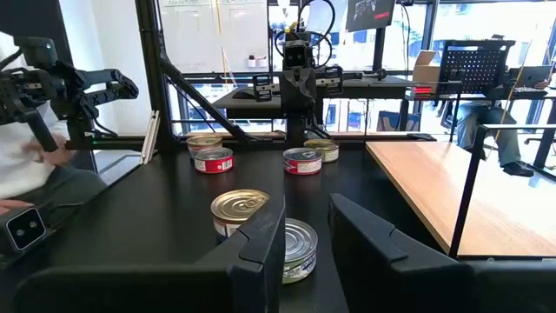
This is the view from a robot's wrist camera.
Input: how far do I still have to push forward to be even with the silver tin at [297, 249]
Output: Roughly 6.9 inches.
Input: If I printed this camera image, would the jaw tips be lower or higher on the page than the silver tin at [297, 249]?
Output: Higher.
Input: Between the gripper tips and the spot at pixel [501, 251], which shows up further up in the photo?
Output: The gripper tips.
